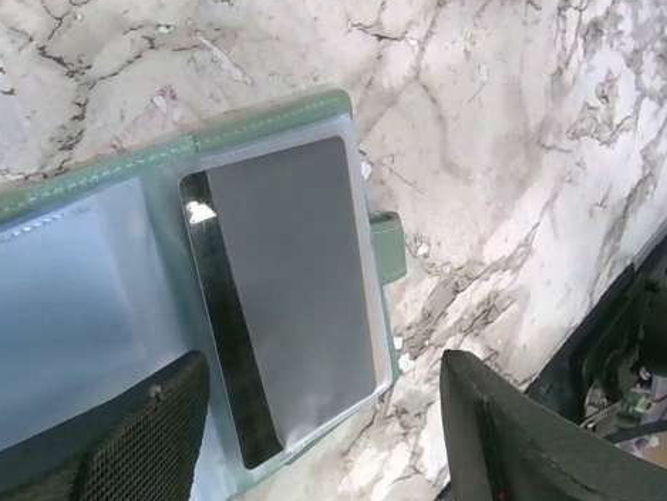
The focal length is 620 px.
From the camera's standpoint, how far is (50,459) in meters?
0.082

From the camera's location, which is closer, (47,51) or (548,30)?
(47,51)

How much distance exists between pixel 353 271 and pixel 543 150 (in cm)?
15.9

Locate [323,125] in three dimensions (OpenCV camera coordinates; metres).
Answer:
(-0.003, -0.035, 0.176)

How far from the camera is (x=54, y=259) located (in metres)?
0.129

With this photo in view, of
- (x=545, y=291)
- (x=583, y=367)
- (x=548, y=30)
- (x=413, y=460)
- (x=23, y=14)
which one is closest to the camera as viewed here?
(x=23, y=14)

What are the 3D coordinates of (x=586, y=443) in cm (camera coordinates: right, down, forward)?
(3.7, 2.8, 8.7)

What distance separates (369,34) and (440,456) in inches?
6.88

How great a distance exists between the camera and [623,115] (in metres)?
0.373

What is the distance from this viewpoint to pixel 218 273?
0.515ft

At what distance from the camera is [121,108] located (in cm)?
14.6

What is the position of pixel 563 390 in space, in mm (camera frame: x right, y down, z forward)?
(134, 81, 348)

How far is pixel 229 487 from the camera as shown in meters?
0.169

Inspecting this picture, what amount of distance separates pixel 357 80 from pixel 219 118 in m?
0.056

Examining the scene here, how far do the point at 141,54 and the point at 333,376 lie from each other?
10.4cm

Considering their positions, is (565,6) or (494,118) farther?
(565,6)

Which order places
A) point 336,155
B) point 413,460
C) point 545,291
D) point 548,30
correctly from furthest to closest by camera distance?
point 545,291 > point 548,30 > point 413,460 > point 336,155

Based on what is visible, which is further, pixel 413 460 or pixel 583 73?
pixel 583 73

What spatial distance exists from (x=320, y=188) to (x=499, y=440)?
0.098 meters

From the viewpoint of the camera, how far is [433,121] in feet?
0.766

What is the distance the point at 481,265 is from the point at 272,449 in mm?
136

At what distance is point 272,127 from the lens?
0.166m

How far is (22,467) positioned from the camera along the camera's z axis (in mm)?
78
